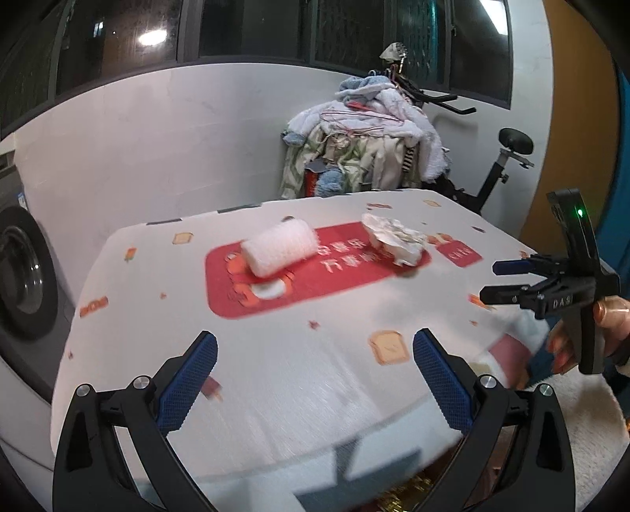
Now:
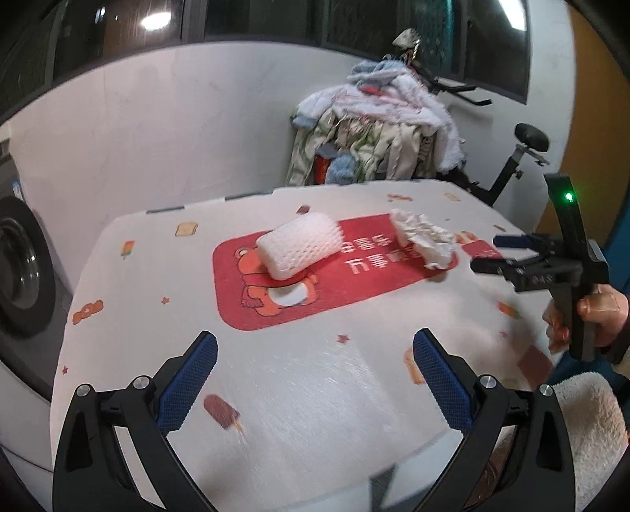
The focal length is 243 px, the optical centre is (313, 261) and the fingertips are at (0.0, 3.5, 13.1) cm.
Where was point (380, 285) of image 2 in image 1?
[352, 281]
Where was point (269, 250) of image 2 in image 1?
[252, 252]
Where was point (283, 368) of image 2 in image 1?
[261, 350]
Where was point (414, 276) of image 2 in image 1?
[385, 273]
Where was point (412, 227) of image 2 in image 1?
[382, 230]
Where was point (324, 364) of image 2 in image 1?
[297, 346]
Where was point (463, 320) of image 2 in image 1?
[433, 310]
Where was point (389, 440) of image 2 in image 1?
[352, 413]
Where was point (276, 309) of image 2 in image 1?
[257, 301]
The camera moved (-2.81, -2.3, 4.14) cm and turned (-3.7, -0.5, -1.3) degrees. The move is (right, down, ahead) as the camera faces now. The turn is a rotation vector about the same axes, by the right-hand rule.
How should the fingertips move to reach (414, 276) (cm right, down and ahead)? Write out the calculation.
In image 1: (385, 273)
Lens distortion: too large to triangulate
Depth by eye ≈ 32.0 cm
Right of the camera ≈ 14.3 cm
Down from the camera ≈ 2.1 cm
From the fingertips = (right, down, depth) - fingertips = (14.3, 2.1, 32.0) - (0.0, 3.5, 13.1) = (14.3, -1.4, 18.9) cm
Between the fingers? no
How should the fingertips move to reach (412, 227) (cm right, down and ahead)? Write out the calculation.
In image 1: (382, 230)
Lens distortion: too large to triangulate
Depth by eye ≈ 33.6 cm
Right of the camera ≈ 14.6 cm
Down from the camera ≈ -5.0 cm
From the fingertips = (right, down, depth) - fingertips = (14.6, -5.0, 33.6) - (0.0, 3.5, 13.1) = (14.6, -8.5, 20.5) cm
Between the fingers? no
